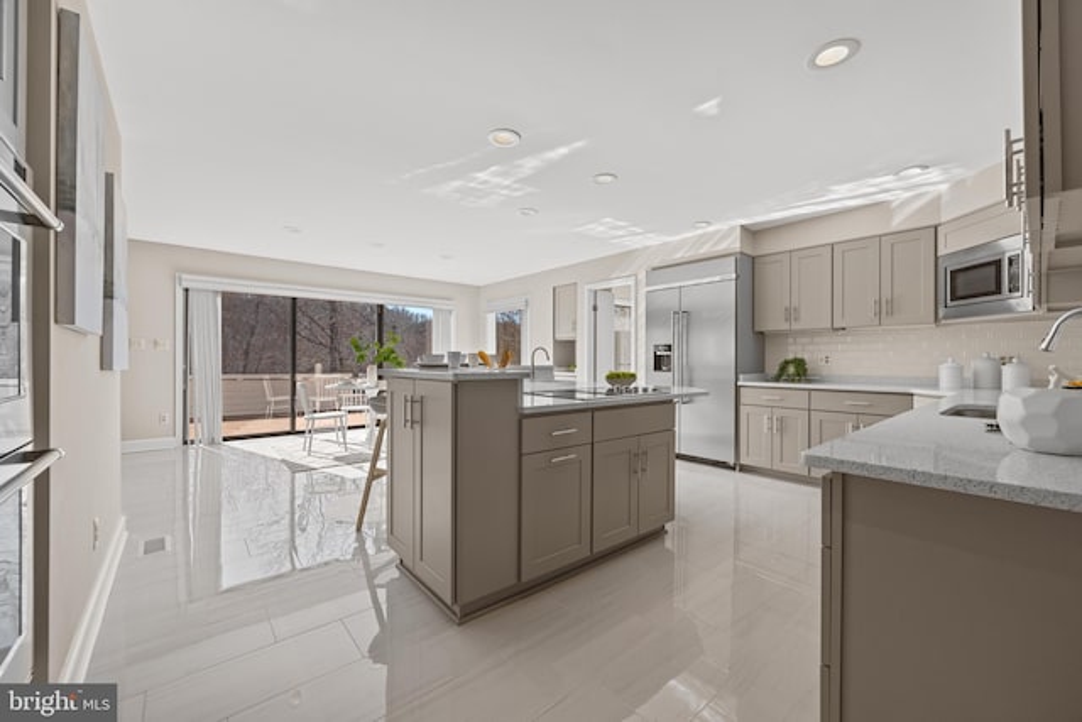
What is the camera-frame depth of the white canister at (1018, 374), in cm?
318.2
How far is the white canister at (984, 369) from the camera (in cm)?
347.5
